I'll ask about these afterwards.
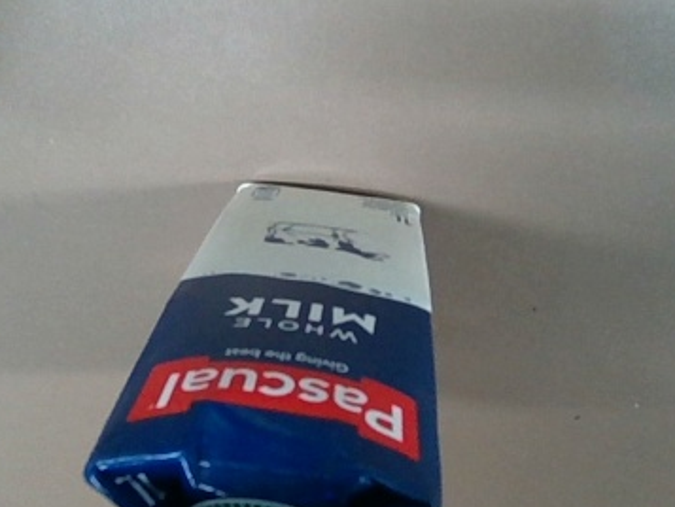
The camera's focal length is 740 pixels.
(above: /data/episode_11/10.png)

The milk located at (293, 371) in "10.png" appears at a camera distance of 5.6 inches.
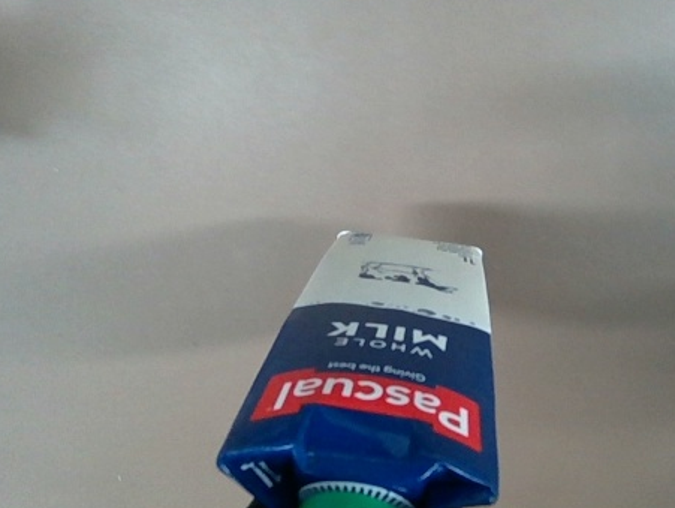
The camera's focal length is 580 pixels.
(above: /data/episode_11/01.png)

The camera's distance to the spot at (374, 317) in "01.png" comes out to 6.5 inches.
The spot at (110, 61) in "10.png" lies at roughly 11.4 inches from the camera.
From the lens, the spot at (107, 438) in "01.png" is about 19.7 inches away.
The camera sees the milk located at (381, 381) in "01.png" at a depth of 5.4 inches.
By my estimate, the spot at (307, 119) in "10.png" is 11.6 inches from the camera.
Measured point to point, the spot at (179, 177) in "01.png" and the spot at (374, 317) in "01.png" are 11.8 inches apart.
